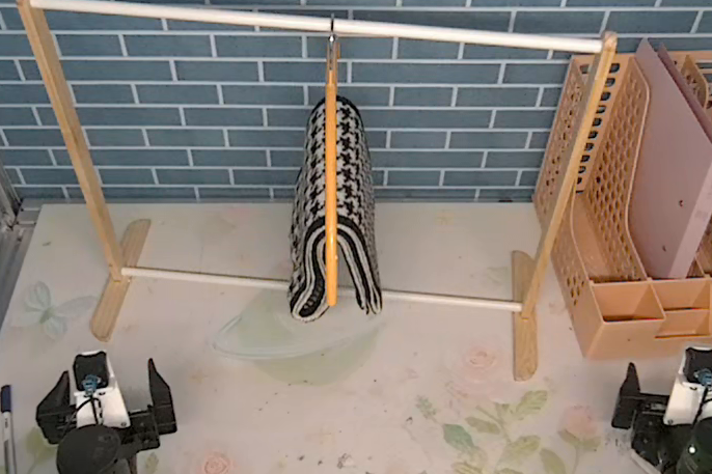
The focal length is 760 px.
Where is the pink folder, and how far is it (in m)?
(684, 162), 0.890 m
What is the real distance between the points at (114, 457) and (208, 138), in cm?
61.2
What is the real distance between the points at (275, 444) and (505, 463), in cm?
29.0
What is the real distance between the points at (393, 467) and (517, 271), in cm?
36.9
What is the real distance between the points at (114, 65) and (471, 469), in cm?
72.5
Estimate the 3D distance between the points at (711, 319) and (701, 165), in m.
0.242
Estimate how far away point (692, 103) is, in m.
0.929
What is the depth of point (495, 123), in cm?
114.8
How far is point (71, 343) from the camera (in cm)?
107.3
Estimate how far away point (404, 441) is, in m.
0.976
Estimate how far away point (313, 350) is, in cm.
105.9
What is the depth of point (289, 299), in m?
0.958
